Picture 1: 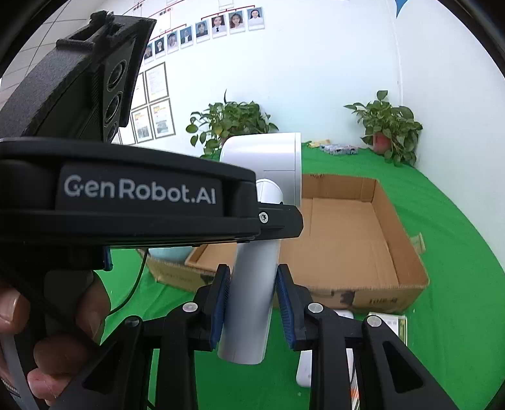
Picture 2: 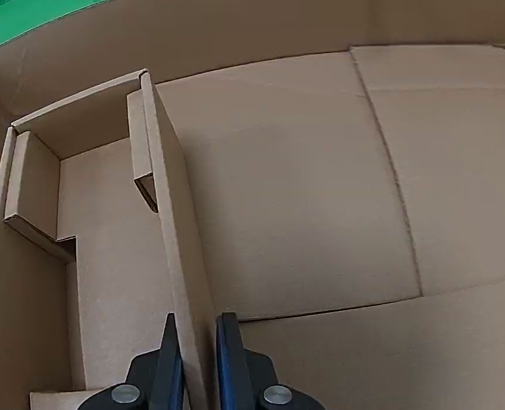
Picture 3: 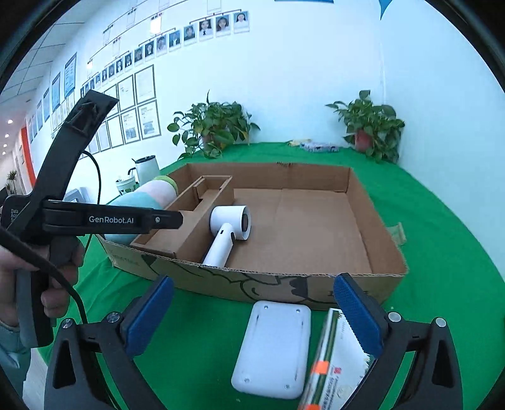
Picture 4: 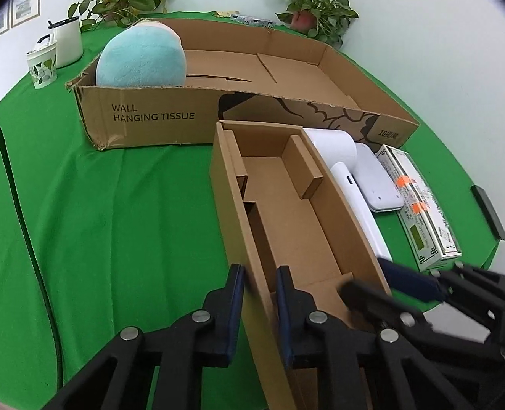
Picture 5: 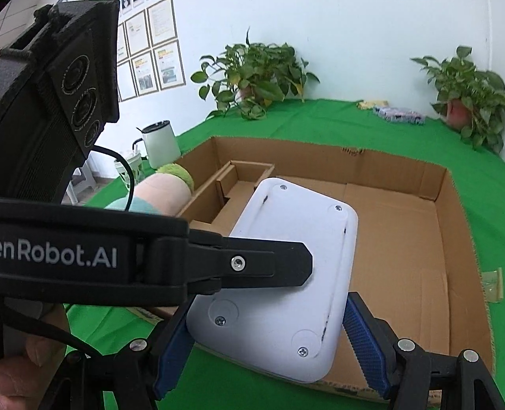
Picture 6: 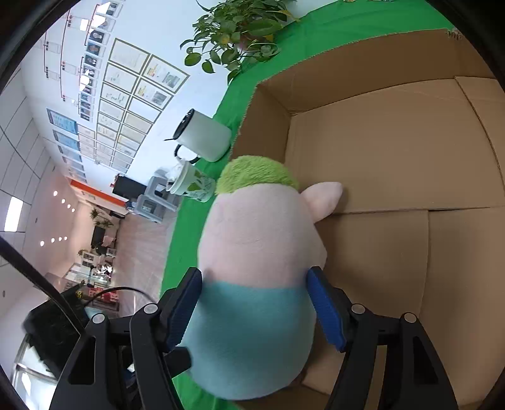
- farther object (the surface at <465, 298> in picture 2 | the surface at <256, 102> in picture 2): The surface at <256, 102> in picture 2
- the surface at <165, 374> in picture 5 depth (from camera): 63 mm
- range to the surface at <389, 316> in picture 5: 207 mm
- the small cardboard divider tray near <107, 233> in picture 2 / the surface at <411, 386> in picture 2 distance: 144 mm
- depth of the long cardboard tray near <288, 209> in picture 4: 182 mm
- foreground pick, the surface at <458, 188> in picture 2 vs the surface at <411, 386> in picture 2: The surface at <411, 386> in picture 2
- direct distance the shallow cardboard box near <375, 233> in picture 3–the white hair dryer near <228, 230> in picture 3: 226 mm
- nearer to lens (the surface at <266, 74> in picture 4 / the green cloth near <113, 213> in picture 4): The green cloth near <113, 213> in picture 4
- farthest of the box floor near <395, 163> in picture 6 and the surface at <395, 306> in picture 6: The box floor near <395, 163> in picture 6
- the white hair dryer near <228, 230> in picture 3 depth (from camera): 293 mm
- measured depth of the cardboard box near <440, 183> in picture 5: 314 mm
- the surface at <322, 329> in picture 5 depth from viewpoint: 90 mm
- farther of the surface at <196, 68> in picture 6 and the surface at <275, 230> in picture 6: The surface at <196, 68> in picture 6
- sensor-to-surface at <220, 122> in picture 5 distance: 886 mm
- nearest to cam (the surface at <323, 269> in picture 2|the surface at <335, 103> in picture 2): The surface at <323, 269> in picture 2
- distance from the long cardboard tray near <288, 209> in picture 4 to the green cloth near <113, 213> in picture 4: 144 mm
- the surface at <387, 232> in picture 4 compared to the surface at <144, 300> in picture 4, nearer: The surface at <144, 300> in picture 4
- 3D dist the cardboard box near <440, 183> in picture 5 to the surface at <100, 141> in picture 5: 2710 mm
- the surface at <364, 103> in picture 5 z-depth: 911 mm
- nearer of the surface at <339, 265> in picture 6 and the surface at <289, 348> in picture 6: The surface at <289, 348> in picture 6
